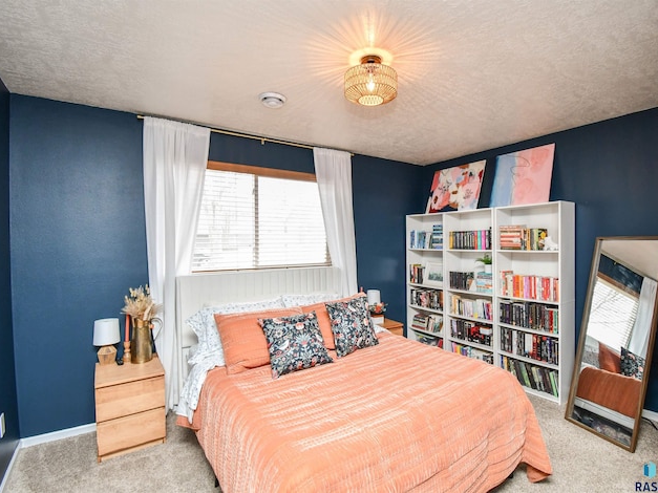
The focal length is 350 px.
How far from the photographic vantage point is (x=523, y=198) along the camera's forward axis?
3637 millimetres

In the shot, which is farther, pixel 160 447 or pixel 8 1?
pixel 160 447

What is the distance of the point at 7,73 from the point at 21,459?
2.54 m

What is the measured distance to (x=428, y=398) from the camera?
1913mm

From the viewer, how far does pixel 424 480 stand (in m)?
1.60

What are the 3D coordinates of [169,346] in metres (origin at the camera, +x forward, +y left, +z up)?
(3.04, 1.37, -0.86)

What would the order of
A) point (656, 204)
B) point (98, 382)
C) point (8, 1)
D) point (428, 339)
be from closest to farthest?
point (8, 1) < point (98, 382) < point (656, 204) < point (428, 339)

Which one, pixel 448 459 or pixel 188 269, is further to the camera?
pixel 188 269

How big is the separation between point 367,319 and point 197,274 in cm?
156

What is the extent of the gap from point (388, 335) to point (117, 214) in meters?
2.54

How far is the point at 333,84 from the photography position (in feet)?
7.84

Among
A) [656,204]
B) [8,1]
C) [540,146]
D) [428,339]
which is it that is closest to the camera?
[8,1]

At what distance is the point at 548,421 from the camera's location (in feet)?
9.51

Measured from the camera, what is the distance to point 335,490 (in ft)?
4.49

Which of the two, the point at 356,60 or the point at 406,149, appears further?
the point at 406,149

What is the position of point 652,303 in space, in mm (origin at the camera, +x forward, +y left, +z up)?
(2739, -2512, -444)

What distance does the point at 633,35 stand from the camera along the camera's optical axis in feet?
5.96

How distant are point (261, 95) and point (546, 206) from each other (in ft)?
9.12

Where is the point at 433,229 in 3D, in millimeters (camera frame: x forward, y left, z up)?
(4482, -1331, 220)

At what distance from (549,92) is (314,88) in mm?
1681

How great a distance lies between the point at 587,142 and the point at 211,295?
3.71 metres

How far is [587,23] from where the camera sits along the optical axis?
1731 mm

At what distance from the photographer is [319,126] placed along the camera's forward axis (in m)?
3.22
